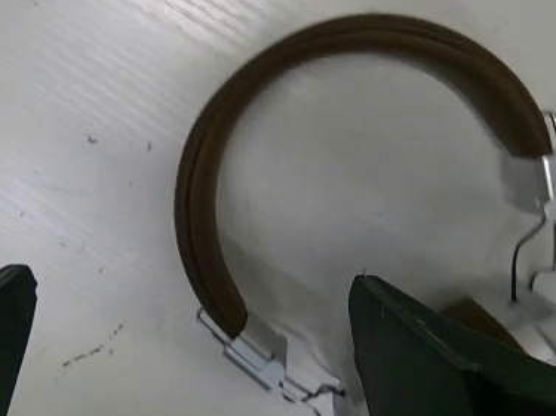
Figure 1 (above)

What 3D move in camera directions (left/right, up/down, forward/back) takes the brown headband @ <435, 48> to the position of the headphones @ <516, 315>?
35 millimeters right, then 100 millimeters down, then 9 millimeters forward.

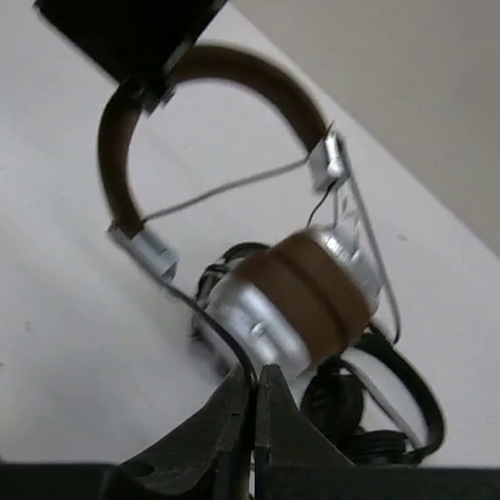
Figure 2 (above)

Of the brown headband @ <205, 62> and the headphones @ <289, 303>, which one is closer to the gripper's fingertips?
The headphones.

